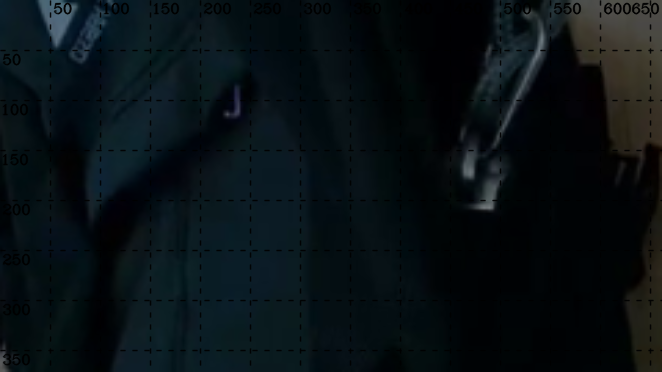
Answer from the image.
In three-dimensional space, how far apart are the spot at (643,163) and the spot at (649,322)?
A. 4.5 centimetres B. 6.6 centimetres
A

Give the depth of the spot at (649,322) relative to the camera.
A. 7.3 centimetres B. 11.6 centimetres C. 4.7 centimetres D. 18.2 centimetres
D

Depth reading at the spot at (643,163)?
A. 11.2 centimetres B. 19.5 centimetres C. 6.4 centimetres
B

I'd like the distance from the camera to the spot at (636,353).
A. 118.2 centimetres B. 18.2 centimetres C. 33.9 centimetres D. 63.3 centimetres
B

